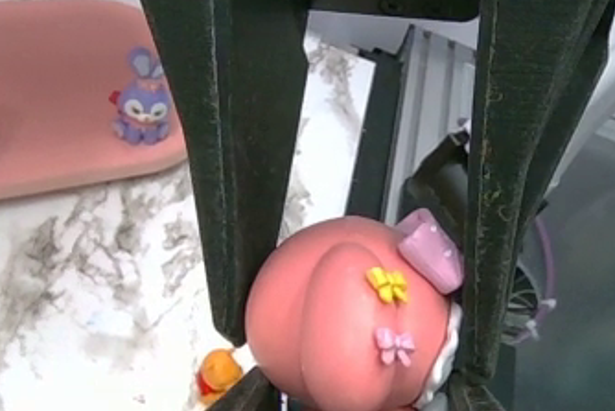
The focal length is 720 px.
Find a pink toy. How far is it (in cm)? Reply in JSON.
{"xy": [354, 317], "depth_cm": 11.1}
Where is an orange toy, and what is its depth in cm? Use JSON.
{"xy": [214, 369], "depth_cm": 45.3}
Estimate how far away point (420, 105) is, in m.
0.725
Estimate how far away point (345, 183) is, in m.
0.635
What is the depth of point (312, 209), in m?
0.607
